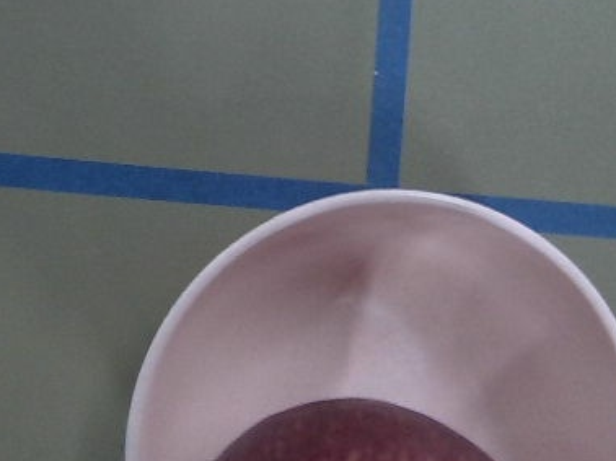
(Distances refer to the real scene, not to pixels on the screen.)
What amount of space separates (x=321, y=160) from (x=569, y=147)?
76 mm

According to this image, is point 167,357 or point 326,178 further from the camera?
point 326,178

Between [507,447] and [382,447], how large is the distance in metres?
0.078

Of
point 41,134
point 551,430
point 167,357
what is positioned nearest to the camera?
point 167,357

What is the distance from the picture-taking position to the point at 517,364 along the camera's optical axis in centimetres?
20.8

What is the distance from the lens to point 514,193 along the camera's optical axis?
233mm

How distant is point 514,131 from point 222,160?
9.0 cm

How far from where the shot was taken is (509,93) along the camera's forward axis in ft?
0.756

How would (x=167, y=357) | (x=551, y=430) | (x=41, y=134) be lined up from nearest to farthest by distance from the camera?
(x=167, y=357), (x=551, y=430), (x=41, y=134)

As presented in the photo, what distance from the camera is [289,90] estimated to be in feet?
0.745

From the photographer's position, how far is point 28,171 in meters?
0.226

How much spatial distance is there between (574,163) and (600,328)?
0.068 meters

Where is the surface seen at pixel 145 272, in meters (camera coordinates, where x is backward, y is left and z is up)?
(-0.230, 0.049, -0.013)

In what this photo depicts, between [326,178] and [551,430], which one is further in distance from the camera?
[326,178]

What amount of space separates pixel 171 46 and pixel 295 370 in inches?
4.04

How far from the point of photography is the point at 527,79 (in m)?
0.230

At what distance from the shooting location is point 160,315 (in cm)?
23.2

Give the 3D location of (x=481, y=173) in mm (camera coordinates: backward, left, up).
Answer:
(-232, -53, 18)

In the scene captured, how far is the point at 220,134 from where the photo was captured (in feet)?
0.746

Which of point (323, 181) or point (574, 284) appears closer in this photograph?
point (574, 284)

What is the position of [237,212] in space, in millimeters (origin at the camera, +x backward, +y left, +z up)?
(-230, 22, 6)

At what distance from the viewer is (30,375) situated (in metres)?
0.230

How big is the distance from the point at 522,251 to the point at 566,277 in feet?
0.038
